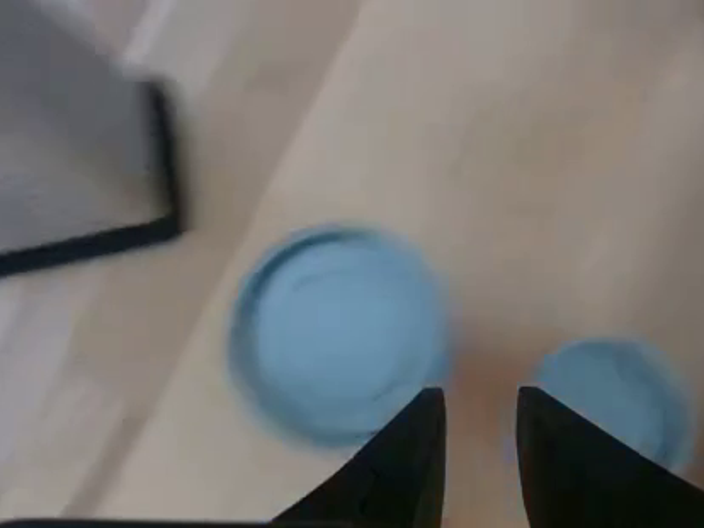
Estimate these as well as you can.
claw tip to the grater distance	16.5 cm
